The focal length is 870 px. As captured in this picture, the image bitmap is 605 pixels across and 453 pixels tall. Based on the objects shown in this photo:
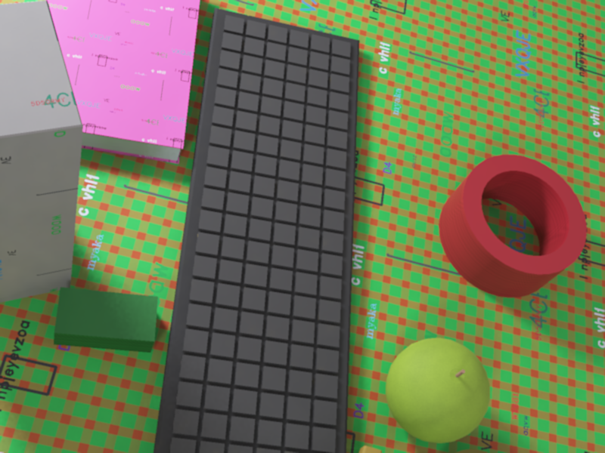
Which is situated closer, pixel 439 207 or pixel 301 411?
pixel 301 411

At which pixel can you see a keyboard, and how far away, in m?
[266,248], 0.649 m

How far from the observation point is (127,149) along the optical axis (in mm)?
669

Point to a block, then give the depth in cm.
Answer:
(105, 320), 58.5 cm

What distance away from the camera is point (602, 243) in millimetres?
756

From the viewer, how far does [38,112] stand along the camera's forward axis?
1.407 feet

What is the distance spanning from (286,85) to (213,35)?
7.6 centimetres

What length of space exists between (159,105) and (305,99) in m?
0.12

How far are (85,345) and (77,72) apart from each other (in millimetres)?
213

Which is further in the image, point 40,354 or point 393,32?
point 393,32

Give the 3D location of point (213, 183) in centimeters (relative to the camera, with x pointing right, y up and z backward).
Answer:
(-6.8, 3.3, -66.2)

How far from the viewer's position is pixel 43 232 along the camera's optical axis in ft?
1.71

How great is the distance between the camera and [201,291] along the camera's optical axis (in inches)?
24.38

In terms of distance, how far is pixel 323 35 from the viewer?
2.496 feet

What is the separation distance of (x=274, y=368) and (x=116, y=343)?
0.11 m

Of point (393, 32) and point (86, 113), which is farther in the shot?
point (393, 32)

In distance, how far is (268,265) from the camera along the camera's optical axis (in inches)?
25.43

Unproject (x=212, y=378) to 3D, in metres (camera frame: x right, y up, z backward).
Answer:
(-0.061, -0.104, -0.593)

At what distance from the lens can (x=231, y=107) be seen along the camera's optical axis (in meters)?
0.70
